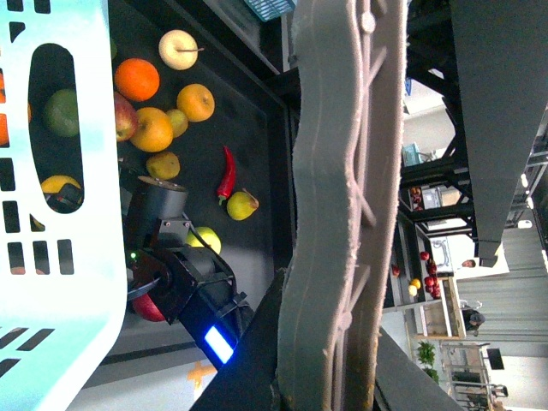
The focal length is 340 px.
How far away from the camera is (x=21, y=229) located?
0.239m

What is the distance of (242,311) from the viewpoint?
0.353 m

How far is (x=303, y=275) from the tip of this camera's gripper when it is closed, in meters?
0.039

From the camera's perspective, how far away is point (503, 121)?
0.480 m

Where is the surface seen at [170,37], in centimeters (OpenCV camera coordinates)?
(-21.2, -35.4, 69.8)

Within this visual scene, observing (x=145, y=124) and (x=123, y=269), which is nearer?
(x=123, y=269)

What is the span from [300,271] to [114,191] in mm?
202

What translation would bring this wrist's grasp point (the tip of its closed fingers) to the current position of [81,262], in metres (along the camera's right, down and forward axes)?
(-0.140, 0.015, 0.130)

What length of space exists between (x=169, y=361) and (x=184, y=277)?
1.096 ft

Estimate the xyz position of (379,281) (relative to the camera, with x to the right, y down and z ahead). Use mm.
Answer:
(21, 14, 66)

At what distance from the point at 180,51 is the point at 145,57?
0.072m

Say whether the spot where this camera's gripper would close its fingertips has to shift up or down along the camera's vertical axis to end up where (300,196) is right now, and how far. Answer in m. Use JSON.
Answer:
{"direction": "up", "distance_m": 0.024}

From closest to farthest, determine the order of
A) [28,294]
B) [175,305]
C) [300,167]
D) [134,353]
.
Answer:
1. [300,167]
2. [28,294]
3. [175,305]
4. [134,353]

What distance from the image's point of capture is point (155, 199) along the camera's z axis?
1.199ft

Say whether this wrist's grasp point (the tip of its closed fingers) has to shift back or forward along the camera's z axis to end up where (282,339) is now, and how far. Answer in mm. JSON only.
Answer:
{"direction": "back", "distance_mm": 39}

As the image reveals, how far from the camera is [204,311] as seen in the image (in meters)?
0.328

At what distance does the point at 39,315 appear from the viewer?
0.718 feet

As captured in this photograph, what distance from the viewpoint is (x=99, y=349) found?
0.203 meters

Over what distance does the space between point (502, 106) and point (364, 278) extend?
0.496 m

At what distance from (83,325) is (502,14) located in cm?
42.0

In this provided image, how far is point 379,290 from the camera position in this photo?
66 mm

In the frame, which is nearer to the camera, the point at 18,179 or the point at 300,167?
the point at 300,167

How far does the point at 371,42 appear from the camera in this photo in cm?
6.5

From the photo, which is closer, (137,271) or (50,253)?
(50,253)

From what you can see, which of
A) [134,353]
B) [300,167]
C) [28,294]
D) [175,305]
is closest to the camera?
[300,167]

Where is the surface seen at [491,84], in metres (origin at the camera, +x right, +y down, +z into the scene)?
(0.262, -0.150, 0.405)
